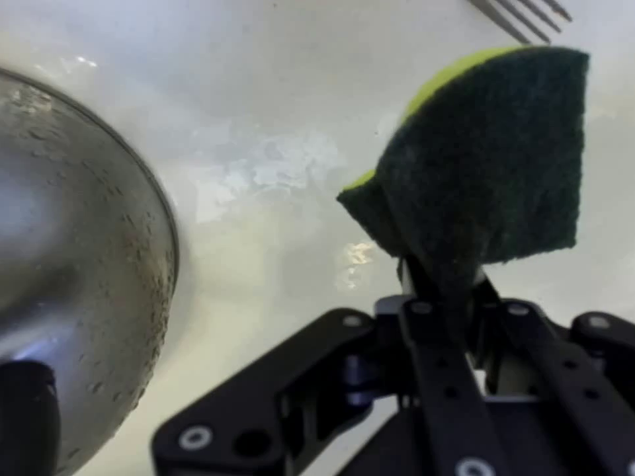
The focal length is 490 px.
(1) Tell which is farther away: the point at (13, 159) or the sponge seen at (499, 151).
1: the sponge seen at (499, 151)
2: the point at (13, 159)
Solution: 2
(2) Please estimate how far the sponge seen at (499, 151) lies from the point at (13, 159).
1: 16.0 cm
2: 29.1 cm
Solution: 1
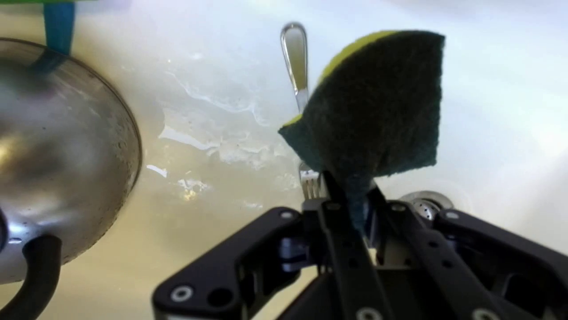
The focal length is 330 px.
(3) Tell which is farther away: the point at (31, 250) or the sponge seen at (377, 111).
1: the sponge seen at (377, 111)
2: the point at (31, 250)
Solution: 2
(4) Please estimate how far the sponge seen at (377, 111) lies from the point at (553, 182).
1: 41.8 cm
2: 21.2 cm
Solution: 1
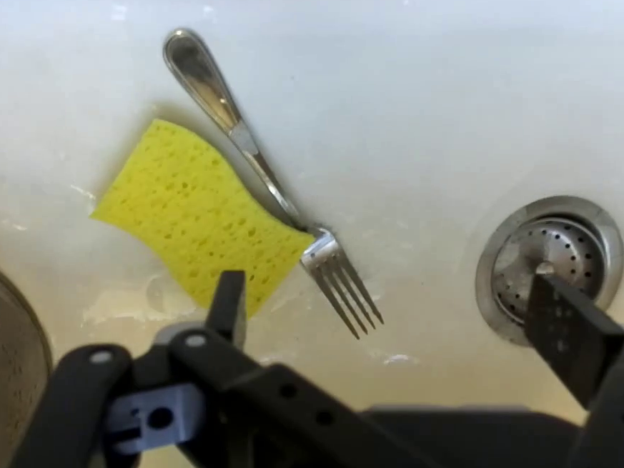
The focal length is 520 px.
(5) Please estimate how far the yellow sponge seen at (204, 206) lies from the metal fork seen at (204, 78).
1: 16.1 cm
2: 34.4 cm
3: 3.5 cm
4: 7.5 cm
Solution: 4
